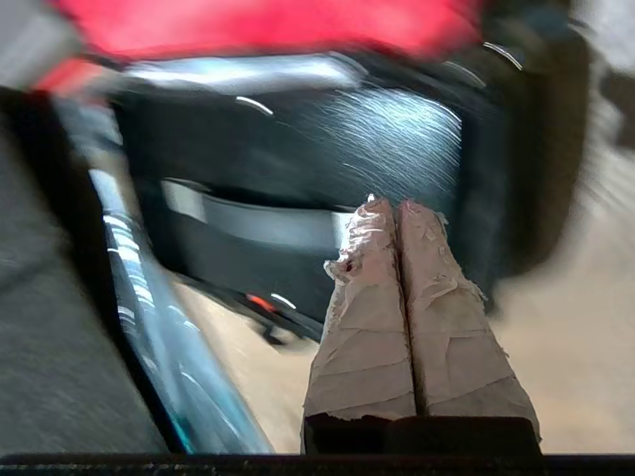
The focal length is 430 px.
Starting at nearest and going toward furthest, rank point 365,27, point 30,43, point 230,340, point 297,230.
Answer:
point 365,27 < point 297,230 < point 30,43 < point 230,340

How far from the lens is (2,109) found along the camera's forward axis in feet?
2.165

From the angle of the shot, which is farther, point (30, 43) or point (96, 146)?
point (96, 146)

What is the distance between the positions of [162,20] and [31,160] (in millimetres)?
524

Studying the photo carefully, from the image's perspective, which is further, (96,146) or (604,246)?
(96,146)

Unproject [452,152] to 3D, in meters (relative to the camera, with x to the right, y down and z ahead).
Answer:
(0.067, -0.043, 0.207)

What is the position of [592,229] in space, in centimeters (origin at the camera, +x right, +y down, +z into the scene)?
(22.3, -0.7, 32.7)

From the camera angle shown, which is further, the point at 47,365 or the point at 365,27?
the point at 47,365

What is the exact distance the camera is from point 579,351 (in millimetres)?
368

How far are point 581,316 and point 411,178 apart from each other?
0.247m

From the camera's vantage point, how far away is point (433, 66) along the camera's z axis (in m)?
0.198

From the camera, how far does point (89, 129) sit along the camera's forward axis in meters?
0.723

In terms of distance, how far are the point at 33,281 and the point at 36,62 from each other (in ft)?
1.037

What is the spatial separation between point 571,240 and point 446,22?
0.234 meters

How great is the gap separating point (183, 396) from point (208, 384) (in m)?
0.063

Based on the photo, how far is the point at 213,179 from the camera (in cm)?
31.6

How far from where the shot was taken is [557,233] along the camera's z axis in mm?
344

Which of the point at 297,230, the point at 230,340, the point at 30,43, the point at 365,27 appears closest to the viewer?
the point at 365,27

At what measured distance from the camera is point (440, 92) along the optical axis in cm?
19.8

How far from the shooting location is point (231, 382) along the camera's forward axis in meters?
0.771

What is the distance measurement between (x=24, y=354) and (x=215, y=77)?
1.949 ft

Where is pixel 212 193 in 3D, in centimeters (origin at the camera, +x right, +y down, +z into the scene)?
(-7.6, -3.3, 32.2)

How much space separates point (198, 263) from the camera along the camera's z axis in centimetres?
37.3
